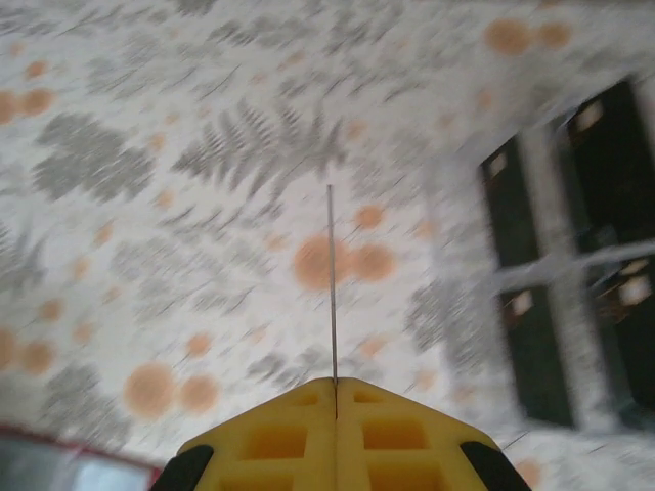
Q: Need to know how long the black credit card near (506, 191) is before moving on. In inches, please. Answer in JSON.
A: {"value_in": 3.3}
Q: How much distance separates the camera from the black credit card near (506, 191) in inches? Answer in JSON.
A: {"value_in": 11.2}
